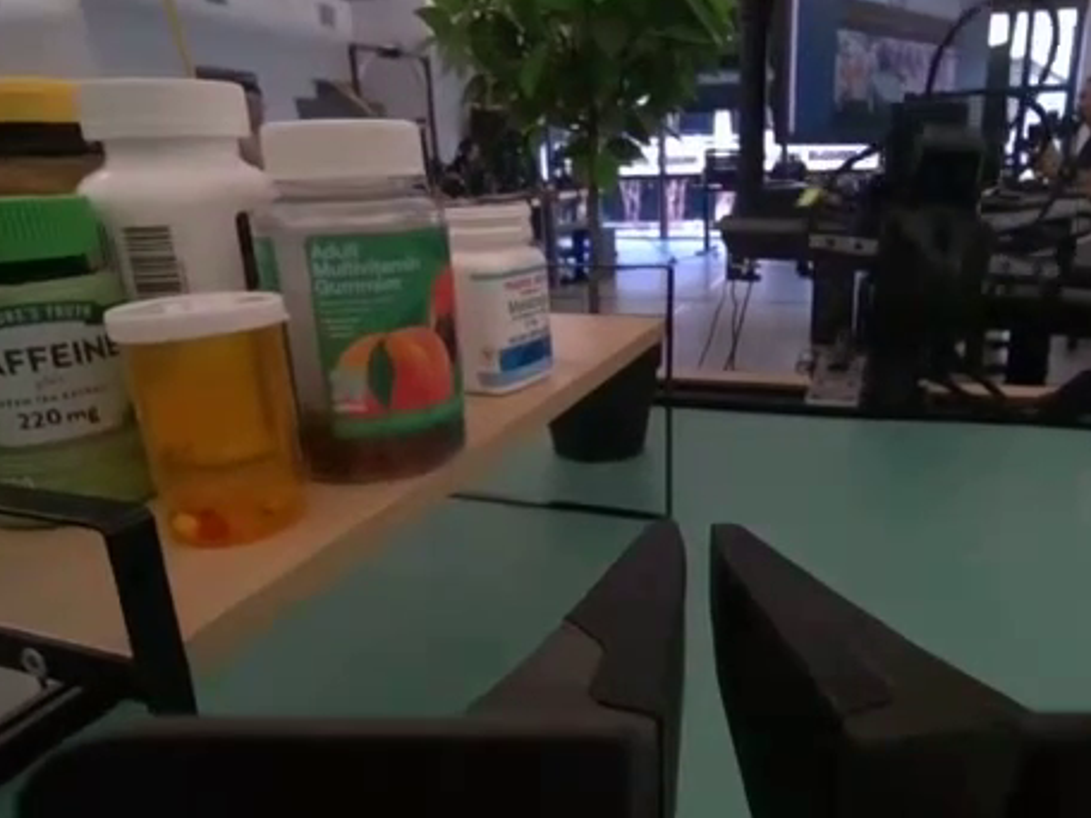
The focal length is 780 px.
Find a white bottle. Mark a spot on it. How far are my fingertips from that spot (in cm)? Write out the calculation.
Where the fingertips would meet: pixel (696, 562), depth ≈ 11.0 cm
White bottle: pixel (498, 259), depth ≈ 35.3 cm
Ahead = object depth - fingertip depth = 35.3 - 11.0 = 24.3 cm
Right of the fingertips ≈ -6.7 cm
Down from the fingertips ≈ -9.5 cm
Straight-line distance = √(ahead² + right² + down²) = √(24.3² + (-6.7)² + (-9.5)²) = 26.9 cm
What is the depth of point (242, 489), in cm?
22.3
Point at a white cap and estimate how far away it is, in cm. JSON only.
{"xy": [130, 106], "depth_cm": 24.1}
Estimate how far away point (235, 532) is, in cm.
22.2
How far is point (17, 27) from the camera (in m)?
3.157
